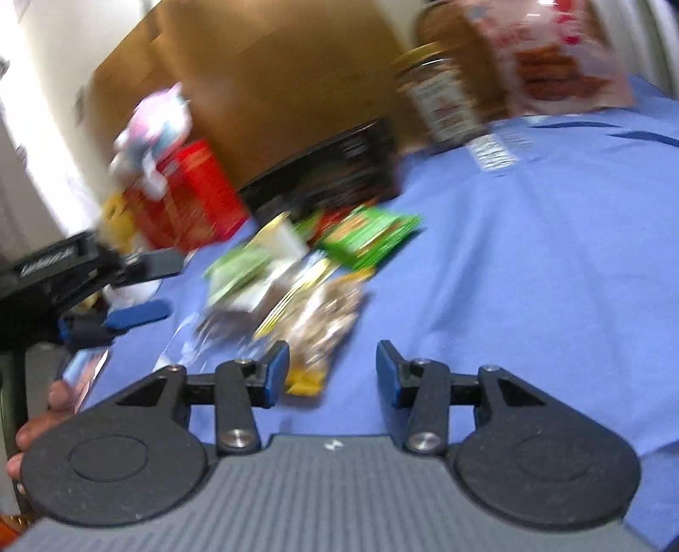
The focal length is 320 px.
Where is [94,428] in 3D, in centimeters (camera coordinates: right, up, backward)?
(-5.2, -3.4, -4.8)

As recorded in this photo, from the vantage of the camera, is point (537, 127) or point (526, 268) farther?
point (537, 127)

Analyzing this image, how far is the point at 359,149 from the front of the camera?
0.319 m

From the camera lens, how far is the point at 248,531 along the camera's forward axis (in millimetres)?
34

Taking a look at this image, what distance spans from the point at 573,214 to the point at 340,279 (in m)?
0.177

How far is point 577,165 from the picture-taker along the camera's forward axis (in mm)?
202

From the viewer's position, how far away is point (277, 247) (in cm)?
28.6

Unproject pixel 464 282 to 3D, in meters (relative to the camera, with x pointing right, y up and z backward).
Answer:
(0.079, -0.005, -0.180)

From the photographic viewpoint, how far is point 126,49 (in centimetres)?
45.0

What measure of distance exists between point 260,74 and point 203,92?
0.420 feet

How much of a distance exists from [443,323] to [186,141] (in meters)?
0.637

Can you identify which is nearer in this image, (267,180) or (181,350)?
(181,350)

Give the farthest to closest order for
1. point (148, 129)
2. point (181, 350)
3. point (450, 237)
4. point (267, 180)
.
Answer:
1. point (148, 129)
2. point (267, 180)
3. point (181, 350)
4. point (450, 237)

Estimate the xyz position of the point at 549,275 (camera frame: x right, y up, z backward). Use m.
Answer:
(0.123, -0.001, -0.150)

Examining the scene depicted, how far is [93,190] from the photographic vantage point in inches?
27.97

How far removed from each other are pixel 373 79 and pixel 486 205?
360 millimetres

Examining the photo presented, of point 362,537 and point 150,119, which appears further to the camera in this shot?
point 150,119

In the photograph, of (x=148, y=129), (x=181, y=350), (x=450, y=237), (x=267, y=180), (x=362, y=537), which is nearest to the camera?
(x=362, y=537)

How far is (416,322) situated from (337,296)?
6.0 cm

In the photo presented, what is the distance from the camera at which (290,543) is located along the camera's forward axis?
3.3cm

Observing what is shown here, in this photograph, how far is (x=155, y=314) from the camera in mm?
224

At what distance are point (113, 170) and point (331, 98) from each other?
0.480 meters

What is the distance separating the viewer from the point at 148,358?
31.6cm
